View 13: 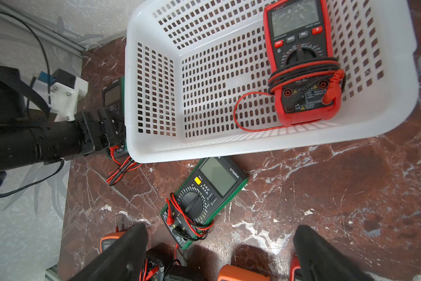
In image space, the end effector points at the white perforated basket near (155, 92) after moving up.
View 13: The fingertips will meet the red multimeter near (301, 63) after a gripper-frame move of 100 mm right, 81 mm up and 153 mm forward.
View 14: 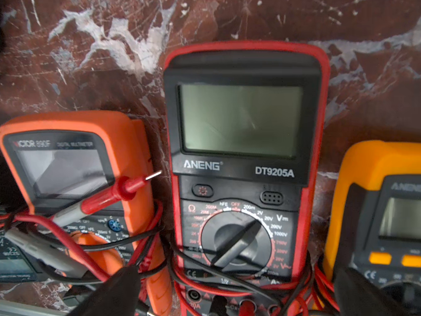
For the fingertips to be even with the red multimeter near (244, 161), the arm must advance 39 mm.
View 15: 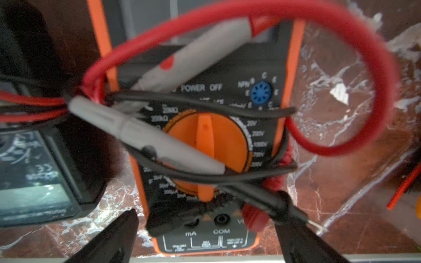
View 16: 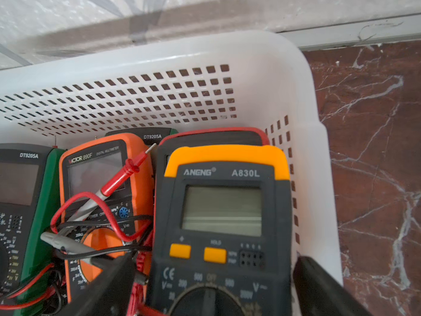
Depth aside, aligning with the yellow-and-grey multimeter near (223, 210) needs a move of 5 mm right and 16 mm up.
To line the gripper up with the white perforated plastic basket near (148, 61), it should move 47 mm left and 75 mm up.
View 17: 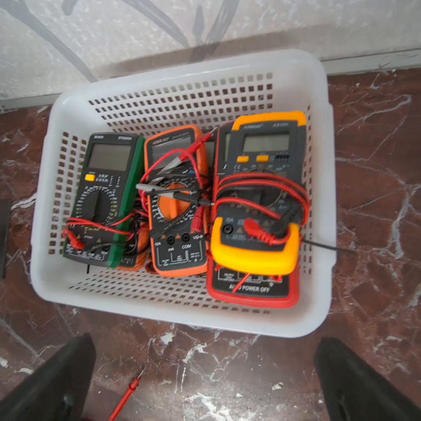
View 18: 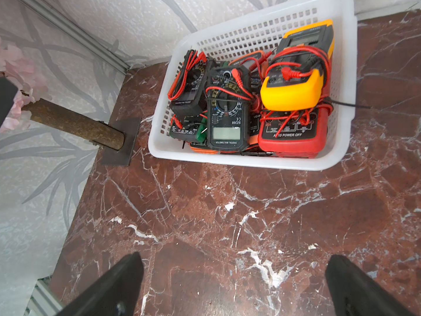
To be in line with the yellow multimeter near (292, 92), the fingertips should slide 63 mm right.
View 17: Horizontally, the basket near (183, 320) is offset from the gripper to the left.
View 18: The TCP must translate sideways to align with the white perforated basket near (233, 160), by 2 mm left.
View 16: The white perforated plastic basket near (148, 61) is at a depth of 148 mm.
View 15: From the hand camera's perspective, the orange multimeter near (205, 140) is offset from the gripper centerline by 57 mm up.
